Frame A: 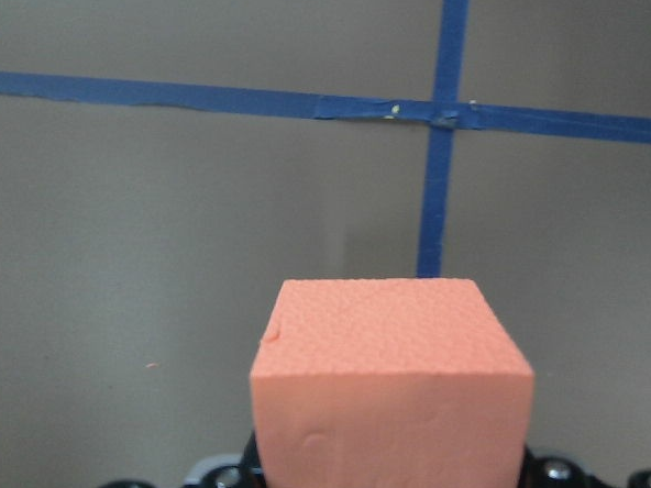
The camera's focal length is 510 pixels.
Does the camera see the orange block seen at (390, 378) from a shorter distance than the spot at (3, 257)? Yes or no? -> Yes
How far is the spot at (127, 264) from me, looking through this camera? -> 21.0 centimeters
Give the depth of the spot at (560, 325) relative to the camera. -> 20.8 centimeters
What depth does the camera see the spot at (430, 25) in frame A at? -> 19.5 centimeters
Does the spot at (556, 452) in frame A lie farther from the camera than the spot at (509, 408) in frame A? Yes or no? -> Yes
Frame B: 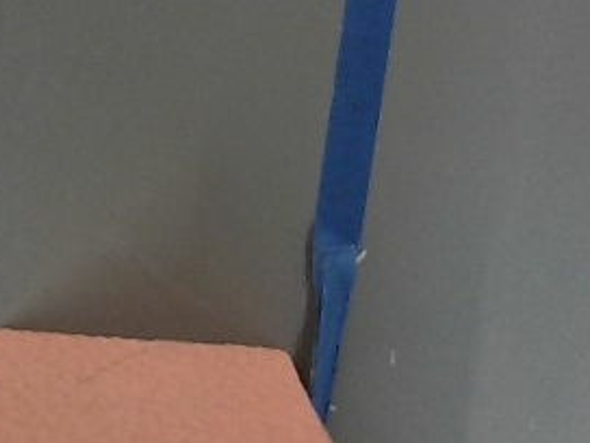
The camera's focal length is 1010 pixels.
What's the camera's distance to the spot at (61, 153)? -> 19.1 centimeters
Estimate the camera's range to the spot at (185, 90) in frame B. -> 19.3 centimeters
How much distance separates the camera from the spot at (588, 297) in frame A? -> 20.6 centimeters
